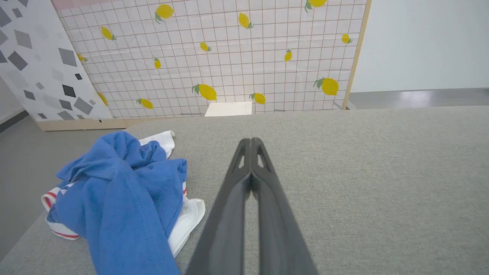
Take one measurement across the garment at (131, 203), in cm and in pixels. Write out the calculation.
Physical size ≈ 14.9 cm
Edges: (55, 199), (181, 207)
Apparent size = √((181 − 55)² + (207 − 199)²) = 126 px
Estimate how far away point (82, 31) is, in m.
0.772
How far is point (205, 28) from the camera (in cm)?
75.7
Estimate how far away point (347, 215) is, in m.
0.214
